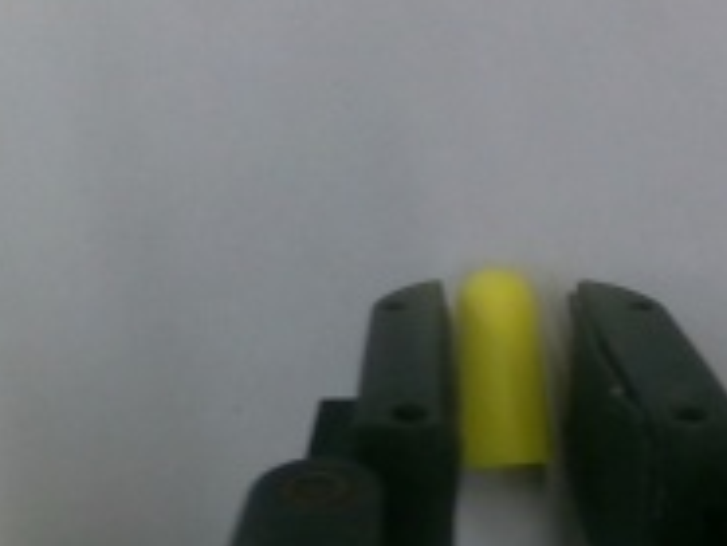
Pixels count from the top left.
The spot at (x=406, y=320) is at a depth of 9.1 cm.
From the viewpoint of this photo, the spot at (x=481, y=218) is 11.6 cm away.
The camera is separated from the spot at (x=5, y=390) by 12.2 cm.
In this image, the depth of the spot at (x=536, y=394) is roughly 8.6 cm.
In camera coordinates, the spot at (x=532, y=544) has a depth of 10.8 cm.
